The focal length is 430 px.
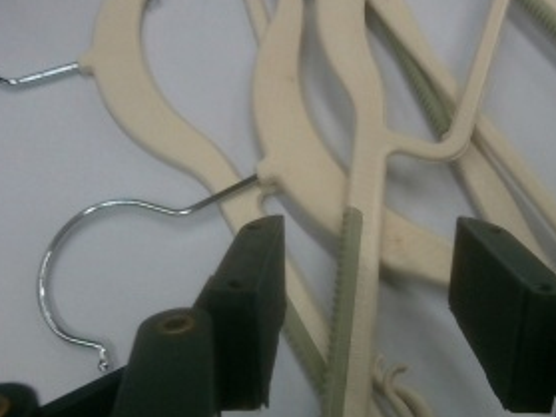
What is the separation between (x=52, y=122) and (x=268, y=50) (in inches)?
3.36

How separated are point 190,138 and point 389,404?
110 mm

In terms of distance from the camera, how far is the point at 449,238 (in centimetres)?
13.1

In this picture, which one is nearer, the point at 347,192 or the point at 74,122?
the point at 347,192

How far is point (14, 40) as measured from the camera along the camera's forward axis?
0.194m

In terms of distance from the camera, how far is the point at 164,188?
155mm

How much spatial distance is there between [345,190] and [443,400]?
0.226ft

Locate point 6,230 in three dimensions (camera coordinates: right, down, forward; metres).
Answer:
(-0.091, 0.008, 0.157)

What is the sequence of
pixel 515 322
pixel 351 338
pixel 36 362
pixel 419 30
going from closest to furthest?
pixel 515 322 < pixel 351 338 < pixel 36 362 < pixel 419 30

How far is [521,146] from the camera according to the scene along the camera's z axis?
0.140 m

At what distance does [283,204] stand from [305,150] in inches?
0.82

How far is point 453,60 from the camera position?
0.158 m

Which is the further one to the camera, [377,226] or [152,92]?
[152,92]

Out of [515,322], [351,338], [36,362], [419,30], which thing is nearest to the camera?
[515,322]

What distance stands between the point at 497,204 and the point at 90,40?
0.171m

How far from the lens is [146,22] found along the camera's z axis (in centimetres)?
18.8

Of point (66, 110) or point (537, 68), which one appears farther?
point (66, 110)

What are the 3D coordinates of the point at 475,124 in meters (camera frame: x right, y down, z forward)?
(0.068, -0.029, 0.142)

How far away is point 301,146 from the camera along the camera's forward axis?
0.151 m

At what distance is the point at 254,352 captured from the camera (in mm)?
72

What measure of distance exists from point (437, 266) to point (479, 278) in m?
0.037

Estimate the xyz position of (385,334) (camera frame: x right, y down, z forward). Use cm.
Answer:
(3.2, 3.7, 12.4)

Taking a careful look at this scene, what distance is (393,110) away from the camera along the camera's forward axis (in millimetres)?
154
